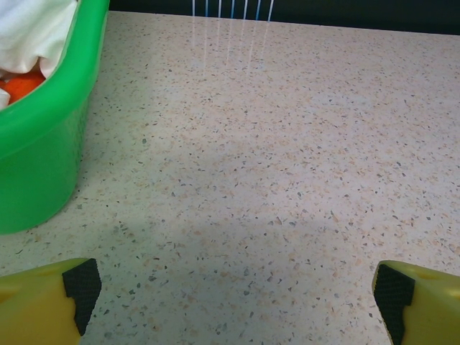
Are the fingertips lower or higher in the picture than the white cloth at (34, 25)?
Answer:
lower
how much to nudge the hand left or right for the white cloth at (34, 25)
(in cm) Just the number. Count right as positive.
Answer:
-12.7
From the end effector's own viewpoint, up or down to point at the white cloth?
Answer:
up
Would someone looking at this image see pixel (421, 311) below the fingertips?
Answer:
yes
